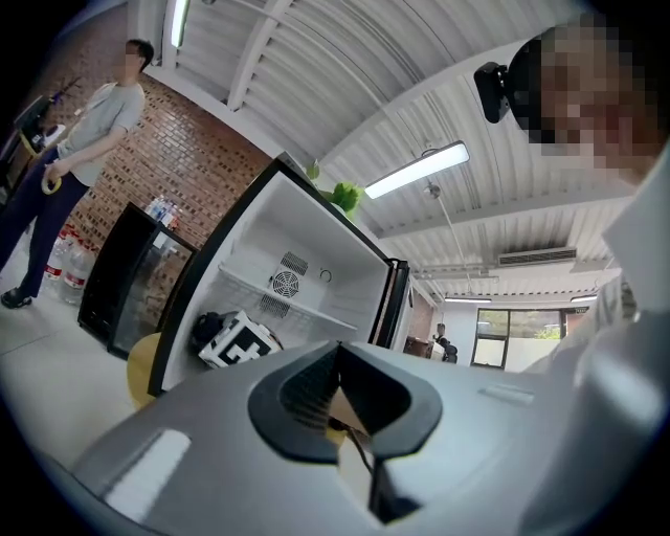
> What is the true 3D distance from the surface at column 319, row 277 to the surface at column 257, row 134?
A) 5.02 m
B) 1.08 m
C) 2.32 m
D) 0.50 m
C
> What is the true 3D distance from the surface at column 393, row 208 to the surface at column 459, row 291?
A) 3.24 m
B) 1.57 m
C) 0.76 m
A
> What is the true 3D distance from the surface at column 247, row 291 to the surface at column 248, row 237?
A) 0.15 m
B) 0.07 m
A
> I'm checking: the surface at column 459, row 291 further than 2 m from the camera?
A) Yes
B) No
A
> As seen in the photo, which lies farther from the camera: the surface at column 257, row 134 or the surface at column 247, row 291?
A) the surface at column 247, row 291
B) the surface at column 257, row 134
B
